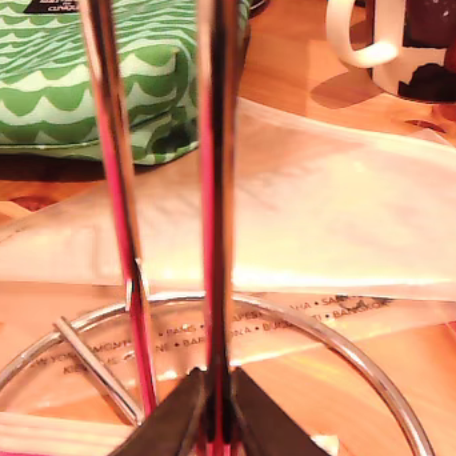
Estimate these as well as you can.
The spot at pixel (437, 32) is 3.6 centimeters above the table.
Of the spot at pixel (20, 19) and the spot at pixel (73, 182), the spot at pixel (20, 19) is higher.
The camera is 16.1 centimeters above the table.
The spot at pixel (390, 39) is 3.0 centimeters above the table.
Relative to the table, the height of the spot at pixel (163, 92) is 3.9 centimeters.
